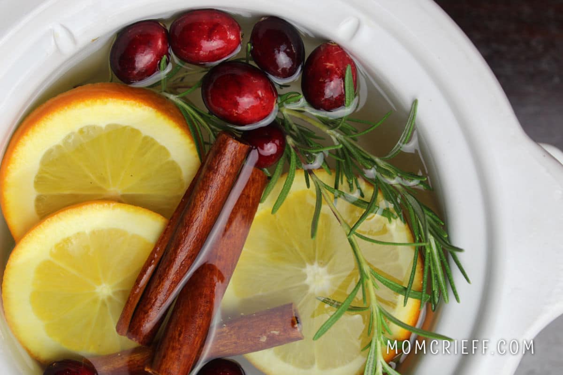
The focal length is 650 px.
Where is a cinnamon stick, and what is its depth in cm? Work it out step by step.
Location: (186, 237)
Endpoints: (133, 340), (234, 139)
Span in pixels = sqrt((234 - 133)**2 + (340 - 139)**2) = 225 px
True span ~ 7.3 cm
Distance = focal length * true span / span in pixels = 650 * 7.3 / 225 = 21.1 cm
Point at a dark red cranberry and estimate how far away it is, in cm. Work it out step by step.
Location: (239, 93)
Endpoints: (202, 81), (275, 105)
Span in pixels = sqrt((275 - 202)**2 + (105 - 81)**2) = 77 px
True span ~ 2.4 cm
Distance = focal length * true span / span in pixels = 650 * 2.4 / 77 = 20.3 cm
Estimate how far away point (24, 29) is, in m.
0.18
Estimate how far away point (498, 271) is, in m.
0.19
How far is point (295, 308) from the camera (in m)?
0.23
